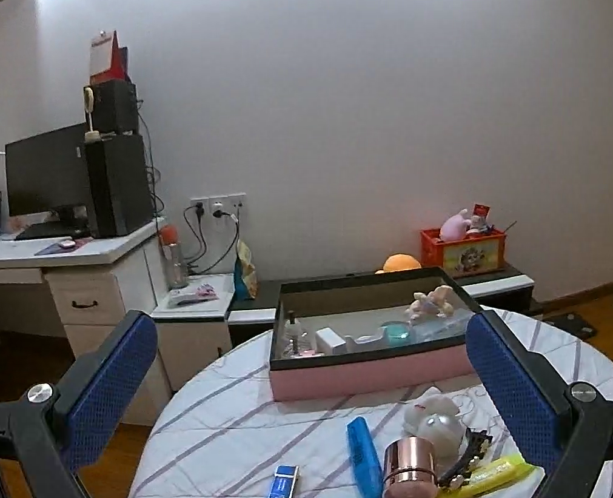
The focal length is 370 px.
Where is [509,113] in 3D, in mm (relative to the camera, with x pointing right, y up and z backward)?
(915, 585, -1421)

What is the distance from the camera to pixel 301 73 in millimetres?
1378

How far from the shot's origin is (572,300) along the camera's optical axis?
1.673m

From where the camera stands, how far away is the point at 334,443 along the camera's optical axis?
33.7 centimetres

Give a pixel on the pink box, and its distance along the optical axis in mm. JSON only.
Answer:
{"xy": [366, 373], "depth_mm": 405}

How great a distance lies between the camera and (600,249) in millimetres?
1616

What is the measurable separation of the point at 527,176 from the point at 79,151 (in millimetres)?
1892

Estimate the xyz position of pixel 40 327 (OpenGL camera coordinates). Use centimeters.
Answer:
(-157.7, -52.0, -179.4)

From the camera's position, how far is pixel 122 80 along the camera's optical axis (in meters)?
1.185

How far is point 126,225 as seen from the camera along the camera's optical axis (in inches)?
49.40

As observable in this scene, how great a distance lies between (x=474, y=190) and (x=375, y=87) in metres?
0.627

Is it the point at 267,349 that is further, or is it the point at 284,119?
the point at 284,119

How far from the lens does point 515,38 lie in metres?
1.318

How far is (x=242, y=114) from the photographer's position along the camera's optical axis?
4.672 ft

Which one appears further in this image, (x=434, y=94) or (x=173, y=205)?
(x=173, y=205)

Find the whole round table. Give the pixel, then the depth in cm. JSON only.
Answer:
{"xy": [208, 437], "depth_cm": 35.2}

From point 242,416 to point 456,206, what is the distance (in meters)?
1.413

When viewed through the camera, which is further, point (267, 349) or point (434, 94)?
point (434, 94)

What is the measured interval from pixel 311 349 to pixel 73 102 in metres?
1.620
